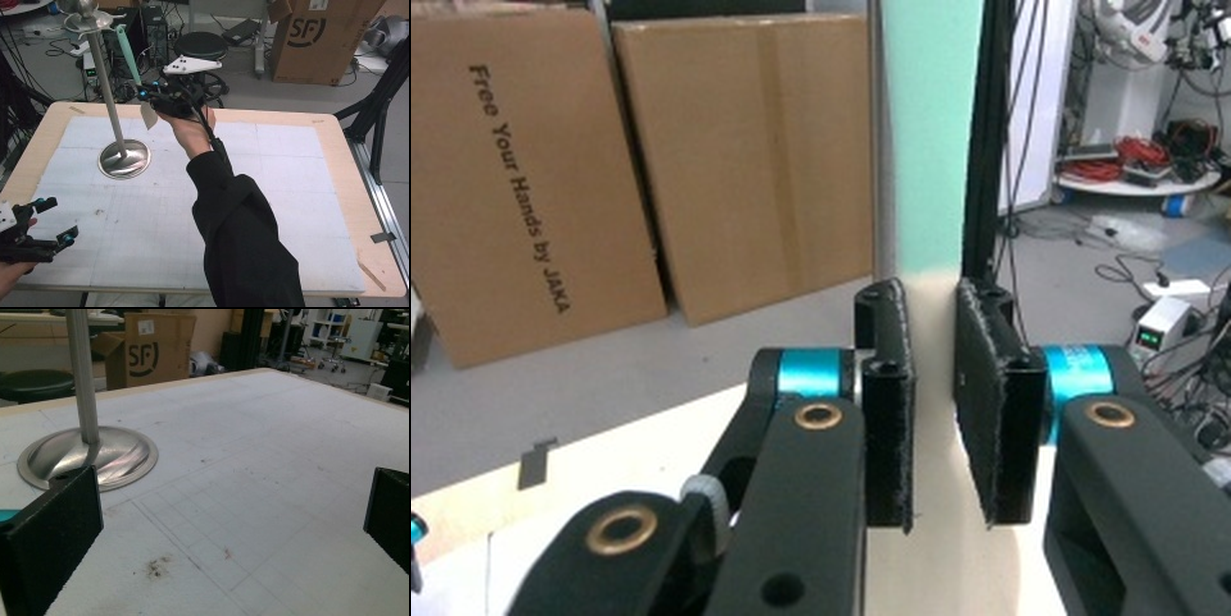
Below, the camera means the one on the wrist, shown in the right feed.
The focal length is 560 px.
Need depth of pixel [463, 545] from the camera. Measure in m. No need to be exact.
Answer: 0.4 m
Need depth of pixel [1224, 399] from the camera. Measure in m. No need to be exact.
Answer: 1.4 m
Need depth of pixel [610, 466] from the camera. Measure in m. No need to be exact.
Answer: 0.5 m
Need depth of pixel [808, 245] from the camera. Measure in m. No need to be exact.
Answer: 2.0 m
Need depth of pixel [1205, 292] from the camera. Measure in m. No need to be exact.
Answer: 1.7 m
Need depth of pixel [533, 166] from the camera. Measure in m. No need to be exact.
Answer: 1.6 m
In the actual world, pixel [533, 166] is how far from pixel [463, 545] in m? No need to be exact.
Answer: 1.4 m
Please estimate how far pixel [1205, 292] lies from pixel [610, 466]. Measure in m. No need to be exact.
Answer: 1.9 m
